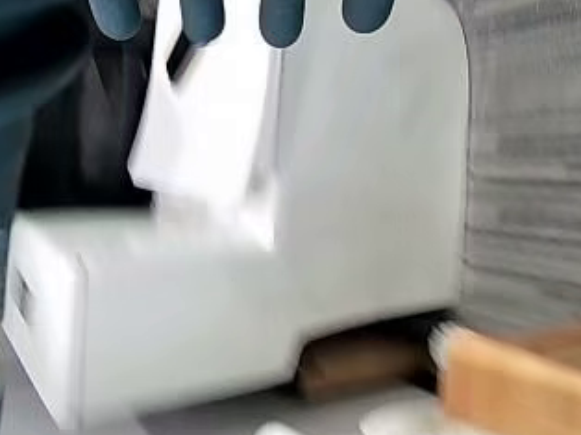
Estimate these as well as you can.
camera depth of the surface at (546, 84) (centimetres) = 85.0
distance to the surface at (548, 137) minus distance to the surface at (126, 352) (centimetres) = 22.0
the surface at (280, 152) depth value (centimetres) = 67.4
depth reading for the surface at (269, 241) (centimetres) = 69.7
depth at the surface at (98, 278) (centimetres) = 60.8
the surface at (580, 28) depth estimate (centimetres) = 80.2
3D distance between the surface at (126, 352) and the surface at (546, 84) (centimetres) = 67.1
